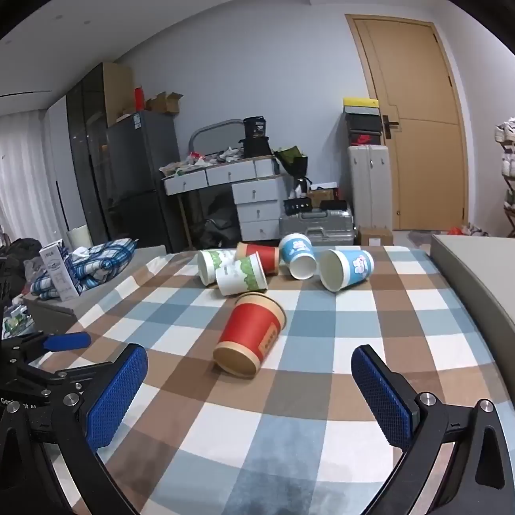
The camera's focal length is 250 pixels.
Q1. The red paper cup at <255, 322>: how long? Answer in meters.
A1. 0.098 m end to end.

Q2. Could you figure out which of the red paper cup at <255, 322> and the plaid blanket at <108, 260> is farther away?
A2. Farther: the plaid blanket

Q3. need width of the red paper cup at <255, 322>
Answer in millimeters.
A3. Approximately 57 mm.

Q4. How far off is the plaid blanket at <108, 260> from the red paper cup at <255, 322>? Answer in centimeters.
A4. Straight line: 39.1 cm.

